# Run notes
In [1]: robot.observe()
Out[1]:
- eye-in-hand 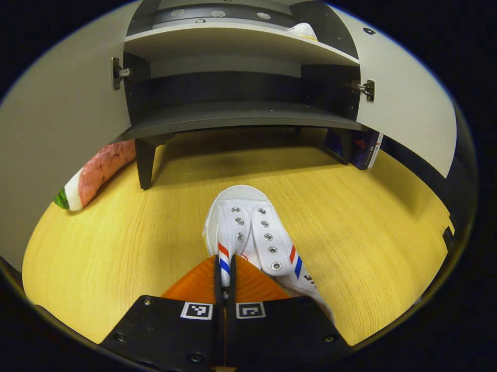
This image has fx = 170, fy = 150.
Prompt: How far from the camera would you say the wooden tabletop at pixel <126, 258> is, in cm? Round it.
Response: 14

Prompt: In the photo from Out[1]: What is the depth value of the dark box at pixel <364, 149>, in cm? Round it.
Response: 31

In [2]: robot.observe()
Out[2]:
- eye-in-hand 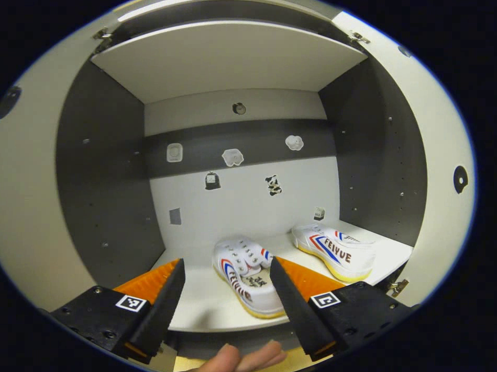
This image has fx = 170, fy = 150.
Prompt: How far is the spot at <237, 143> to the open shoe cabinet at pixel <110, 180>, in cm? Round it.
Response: 26

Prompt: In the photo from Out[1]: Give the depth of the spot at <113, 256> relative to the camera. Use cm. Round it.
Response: 14

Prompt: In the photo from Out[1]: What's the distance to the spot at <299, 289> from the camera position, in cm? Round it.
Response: 11

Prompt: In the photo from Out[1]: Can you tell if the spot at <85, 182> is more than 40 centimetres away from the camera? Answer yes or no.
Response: No

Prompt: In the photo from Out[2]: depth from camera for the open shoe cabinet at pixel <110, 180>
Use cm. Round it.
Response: 19

